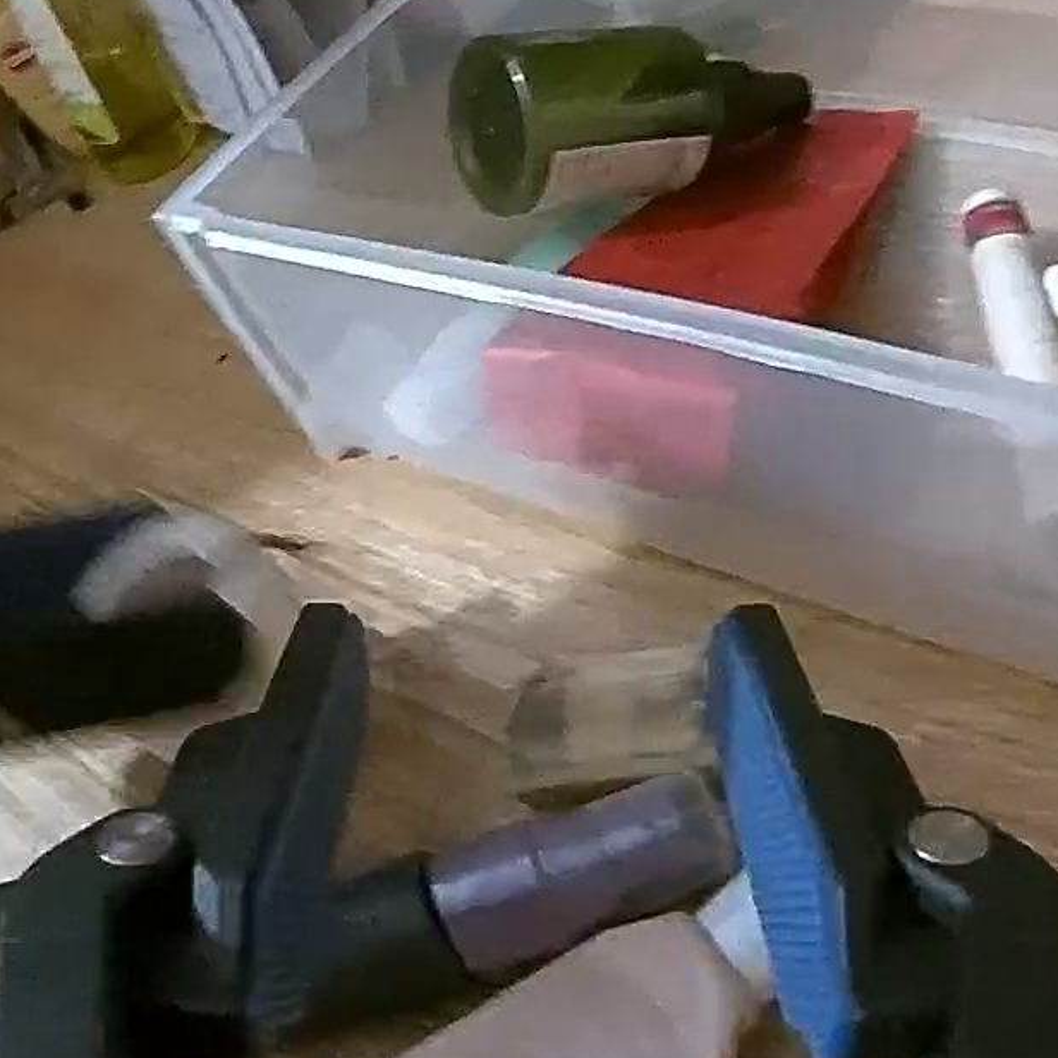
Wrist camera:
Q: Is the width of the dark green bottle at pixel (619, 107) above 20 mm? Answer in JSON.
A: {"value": true}
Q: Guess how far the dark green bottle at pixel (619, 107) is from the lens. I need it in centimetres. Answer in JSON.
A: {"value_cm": 22.5}
